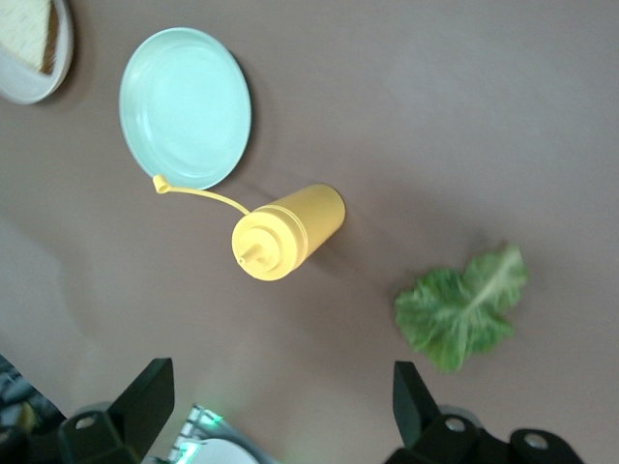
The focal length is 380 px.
Is the arm lined up on the bottle near (290,232), give or take 2 centimetres?
[A] Yes
[B] No
Answer:
B
left or right of the jaws: the lettuce near (464,309)
[A] left
[B] right
Answer:
B
Is the mint plate near (186,106) to the gripper's left or to its right?
[A] right
[B] left
Answer:
B
How far in front of the end effector tip, along its axis, is the mint plate near (186,106)?
[A] 24 centimetres
[B] 16 centimetres
[C] 11 centimetres
[D] 35 centimetres
Answer:
D
I want to know how far the lettuce near (464,309) is from the camera.
[A] 42 centimetres
[B] 179 centimetres
[C] 20 centimetres
[D] 87 centimetres
Answer:
A
